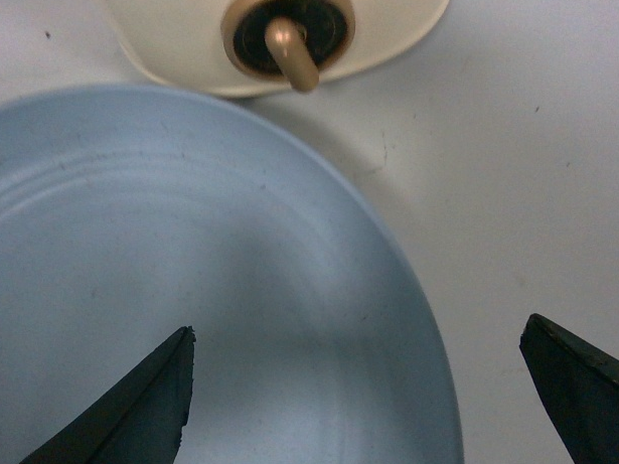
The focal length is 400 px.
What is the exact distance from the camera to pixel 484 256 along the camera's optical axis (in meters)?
0.15

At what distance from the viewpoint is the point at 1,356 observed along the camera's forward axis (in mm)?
143

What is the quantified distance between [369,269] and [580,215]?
0.09m

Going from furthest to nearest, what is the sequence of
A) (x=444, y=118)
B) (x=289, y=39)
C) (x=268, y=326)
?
(x=444, y=118) → (x=268, y=326) → (x=289, y=39)

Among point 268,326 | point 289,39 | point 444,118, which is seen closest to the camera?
point 289,39

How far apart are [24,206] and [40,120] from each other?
37 mm

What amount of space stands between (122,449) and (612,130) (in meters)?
0.19

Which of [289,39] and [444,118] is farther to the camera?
[444,118]

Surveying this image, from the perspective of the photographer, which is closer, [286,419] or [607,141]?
[286,419]

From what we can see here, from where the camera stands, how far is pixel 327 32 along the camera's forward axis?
0.12 m

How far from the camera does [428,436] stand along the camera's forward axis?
113 mm

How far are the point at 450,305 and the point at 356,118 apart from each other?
0.08m

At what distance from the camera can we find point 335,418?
129 mm

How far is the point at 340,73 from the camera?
0.479 ft

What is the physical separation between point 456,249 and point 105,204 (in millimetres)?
135

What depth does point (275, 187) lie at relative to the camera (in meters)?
0.14

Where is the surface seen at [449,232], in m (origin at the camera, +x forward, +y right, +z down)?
(0.150, 0.052, 0.000)

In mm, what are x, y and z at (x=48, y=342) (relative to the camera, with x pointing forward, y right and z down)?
(143, -94, 40)

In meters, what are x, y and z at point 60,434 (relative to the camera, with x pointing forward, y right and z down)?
(0.068, -0.043, 0.035)

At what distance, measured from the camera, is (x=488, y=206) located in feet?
0.50

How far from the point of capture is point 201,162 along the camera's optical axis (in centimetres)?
15.4

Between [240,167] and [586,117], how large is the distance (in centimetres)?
13.6
